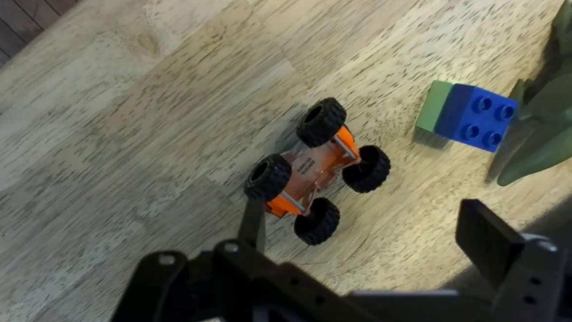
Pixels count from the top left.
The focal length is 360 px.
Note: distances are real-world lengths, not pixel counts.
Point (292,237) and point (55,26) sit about 18 cm from each other.
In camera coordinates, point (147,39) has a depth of 19 cm.
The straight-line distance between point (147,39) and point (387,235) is 20 cm.
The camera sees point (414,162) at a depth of 25 cm.
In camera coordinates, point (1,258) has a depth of 21 cm.
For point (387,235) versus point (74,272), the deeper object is point (387,235).
